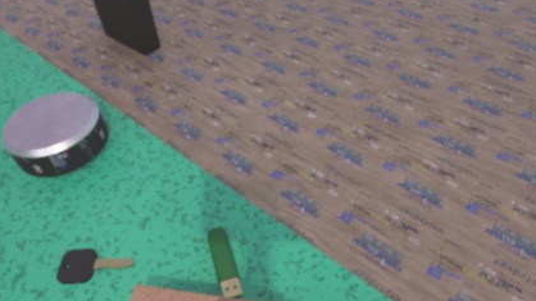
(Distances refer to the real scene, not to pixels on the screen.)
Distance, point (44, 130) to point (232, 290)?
roughly 21.0 centimeters
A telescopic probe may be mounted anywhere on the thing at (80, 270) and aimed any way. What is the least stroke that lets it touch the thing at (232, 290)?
roughly 5.4 centimeters
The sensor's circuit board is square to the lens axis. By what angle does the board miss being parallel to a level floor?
roughly 44°
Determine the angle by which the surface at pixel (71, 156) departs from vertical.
roughly 0°
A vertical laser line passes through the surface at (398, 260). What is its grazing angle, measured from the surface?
roughly 90°
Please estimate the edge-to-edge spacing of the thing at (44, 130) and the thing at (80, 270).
roughly 7.7 centimeters
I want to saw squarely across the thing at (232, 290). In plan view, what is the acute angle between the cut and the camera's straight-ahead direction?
roughly 71°
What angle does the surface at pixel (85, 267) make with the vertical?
roughly 89°
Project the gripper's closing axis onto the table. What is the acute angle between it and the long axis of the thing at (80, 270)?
roughly 0°
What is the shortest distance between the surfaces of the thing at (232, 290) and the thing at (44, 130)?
roughly 13.3 centimeters
